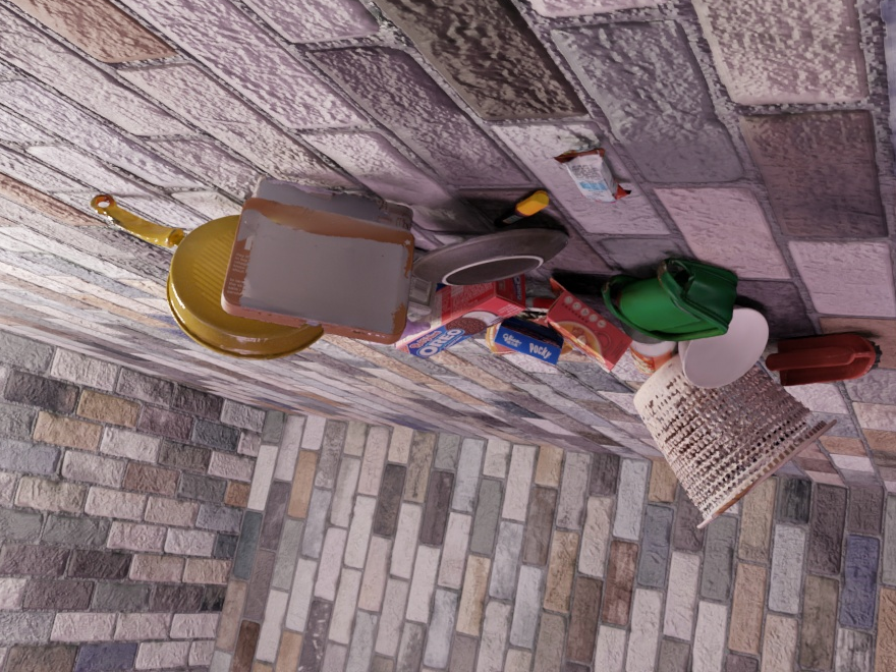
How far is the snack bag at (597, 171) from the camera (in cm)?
80.4
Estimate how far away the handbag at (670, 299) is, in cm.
106.5
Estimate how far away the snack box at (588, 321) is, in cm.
117.7
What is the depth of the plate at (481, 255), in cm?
101.5
